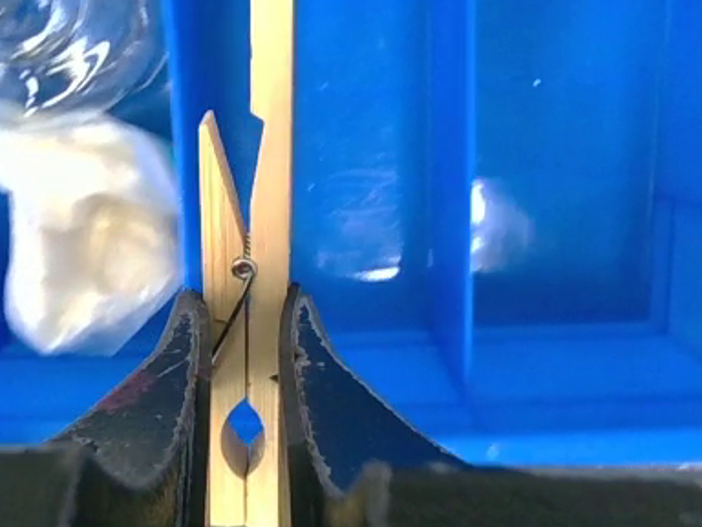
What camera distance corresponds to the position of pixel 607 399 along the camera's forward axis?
22.8 centimetres

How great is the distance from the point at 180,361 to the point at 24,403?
137 millimetres

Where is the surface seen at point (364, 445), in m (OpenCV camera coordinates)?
(0.001, 0.019, 0.078)

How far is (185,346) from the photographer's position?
0.108 m

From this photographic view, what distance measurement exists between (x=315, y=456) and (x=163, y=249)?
6.50 inches

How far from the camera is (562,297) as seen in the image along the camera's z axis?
0.279 m

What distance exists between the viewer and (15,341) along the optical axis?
0.259 m

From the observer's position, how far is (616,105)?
260 millimetres

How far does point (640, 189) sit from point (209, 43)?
163 millimetres

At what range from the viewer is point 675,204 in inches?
10.19

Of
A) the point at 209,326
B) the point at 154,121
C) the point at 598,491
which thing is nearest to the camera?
the point at 598,491

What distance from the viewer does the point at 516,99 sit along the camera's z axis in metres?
0.257

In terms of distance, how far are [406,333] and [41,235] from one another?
137mm

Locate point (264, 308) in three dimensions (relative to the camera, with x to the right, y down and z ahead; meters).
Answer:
(-0.016, 0.008, 0.130)

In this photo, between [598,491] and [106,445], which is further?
[106,445]

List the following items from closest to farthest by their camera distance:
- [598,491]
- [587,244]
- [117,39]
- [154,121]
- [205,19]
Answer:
[598,491], [117,39], [154,121], [205,19], [587,244]

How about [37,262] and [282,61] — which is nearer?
[282,61]

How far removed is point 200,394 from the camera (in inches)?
3.71

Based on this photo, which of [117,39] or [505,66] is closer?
[117,39]

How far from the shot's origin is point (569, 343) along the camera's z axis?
0.882 ft

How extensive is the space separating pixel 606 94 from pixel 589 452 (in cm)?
12.5

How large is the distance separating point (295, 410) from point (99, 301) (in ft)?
0.498

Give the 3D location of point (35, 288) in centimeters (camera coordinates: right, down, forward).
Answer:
(-9.7, 0.8, 21.2)
